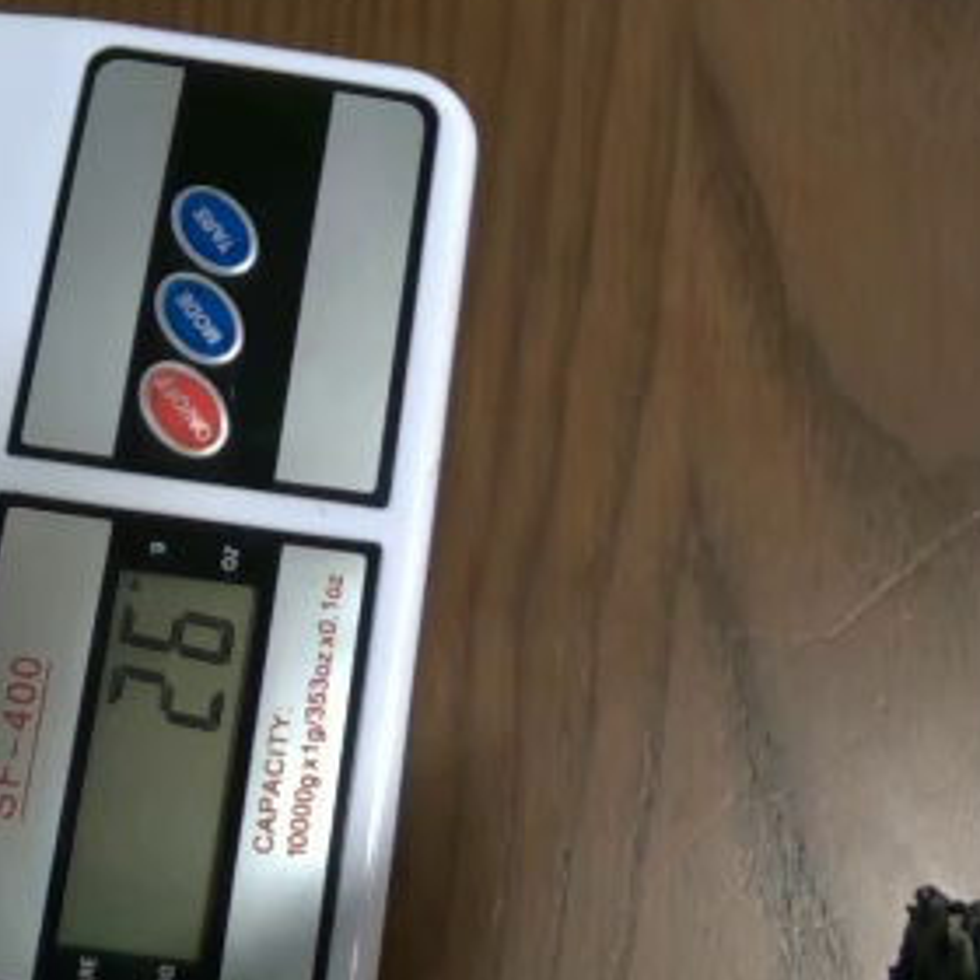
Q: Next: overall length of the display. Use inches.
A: About 2.0 inches
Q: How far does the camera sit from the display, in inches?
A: About 6.4 inches
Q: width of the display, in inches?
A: About 0.8 inches
